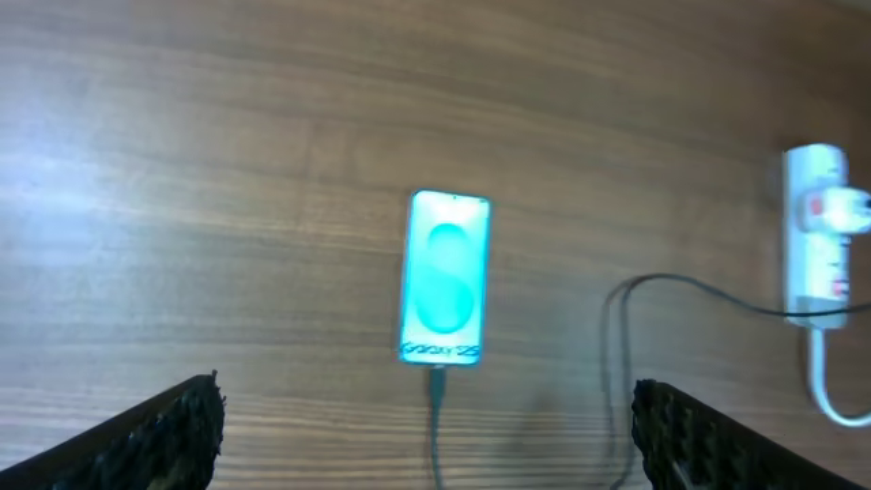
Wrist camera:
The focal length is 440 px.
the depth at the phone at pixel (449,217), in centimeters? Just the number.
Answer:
38.2
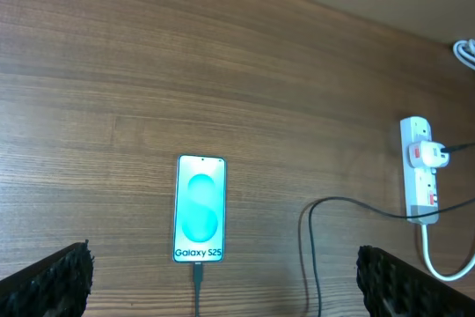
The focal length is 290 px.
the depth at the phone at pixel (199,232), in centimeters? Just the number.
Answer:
39.2
